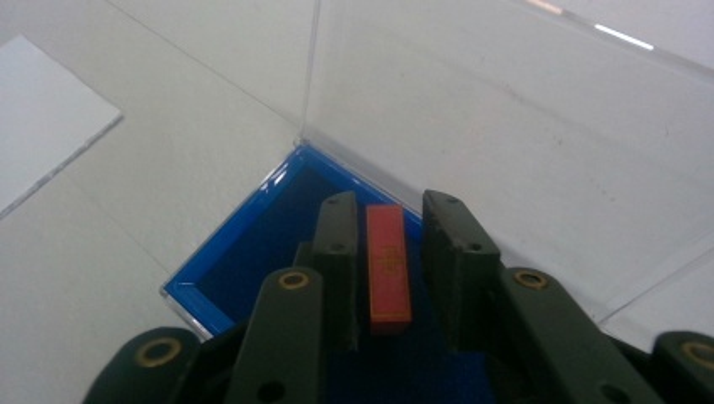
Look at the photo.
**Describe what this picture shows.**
A dark two-fingered gripper is positioned around a red block above a blue-bottomed clear plastic box on a pale surface.

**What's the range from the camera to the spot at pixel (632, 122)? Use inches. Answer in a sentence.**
The range from the camera to the spot at pixel (632, 122) is 7.0 in.

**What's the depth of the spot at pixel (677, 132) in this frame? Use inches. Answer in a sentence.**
The distance between the lens and the spot at pixel (677, 132) is 6.9 in.

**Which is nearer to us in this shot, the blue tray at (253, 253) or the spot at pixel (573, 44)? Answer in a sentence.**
Comparing the blue tray at (253, 253) with the spot at pixel (573, 44), the nearer to the camera is the blue tray at (253, 253).

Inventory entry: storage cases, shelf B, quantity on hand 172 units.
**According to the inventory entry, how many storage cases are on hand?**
There are 172 units on hand.

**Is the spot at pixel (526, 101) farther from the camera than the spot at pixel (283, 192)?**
yep

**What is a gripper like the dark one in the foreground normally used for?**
Grasping and holding objects

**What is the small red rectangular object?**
A red block

